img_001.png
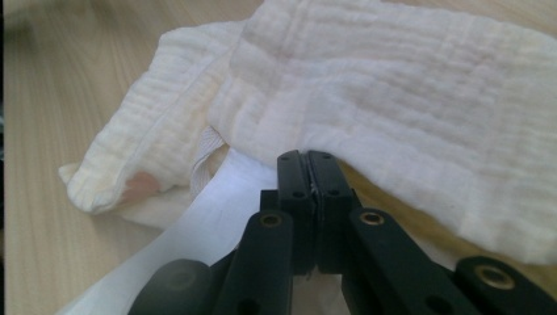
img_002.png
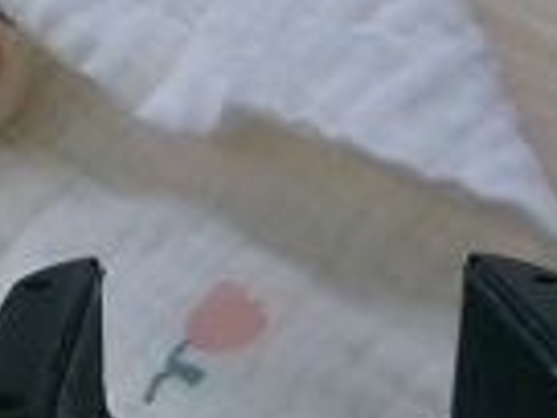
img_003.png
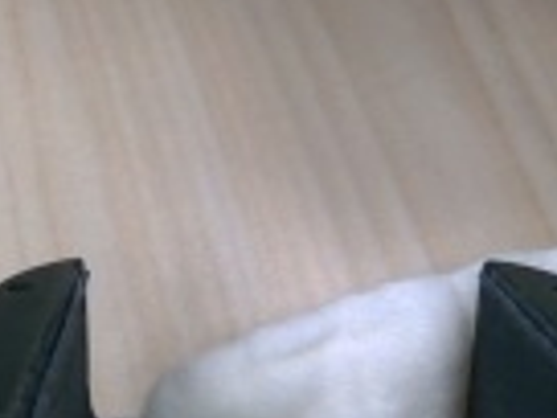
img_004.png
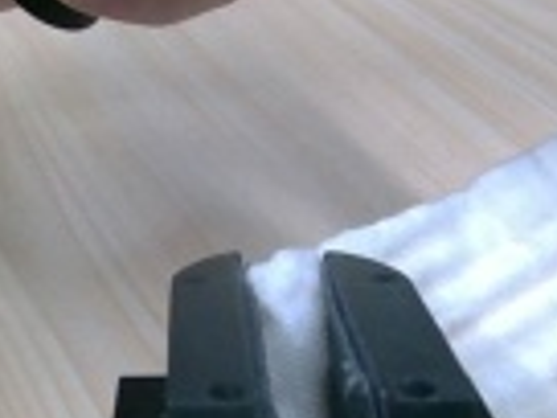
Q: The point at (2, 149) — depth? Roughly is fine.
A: 10 in.
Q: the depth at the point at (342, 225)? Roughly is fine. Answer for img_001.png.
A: 3 in.
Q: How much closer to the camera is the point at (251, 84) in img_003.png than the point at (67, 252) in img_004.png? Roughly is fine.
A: 3 in.
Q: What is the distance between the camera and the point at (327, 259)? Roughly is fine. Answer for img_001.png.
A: 3 in.
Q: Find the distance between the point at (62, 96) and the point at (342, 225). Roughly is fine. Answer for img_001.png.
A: 8 in.
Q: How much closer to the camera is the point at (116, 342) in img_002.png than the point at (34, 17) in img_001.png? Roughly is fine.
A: 4 in.
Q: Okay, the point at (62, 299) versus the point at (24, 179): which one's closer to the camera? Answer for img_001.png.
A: The point at (62, 299).
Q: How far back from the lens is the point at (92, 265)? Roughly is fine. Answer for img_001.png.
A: 5 in.
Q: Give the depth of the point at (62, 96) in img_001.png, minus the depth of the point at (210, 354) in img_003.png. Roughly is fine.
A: 3 in.
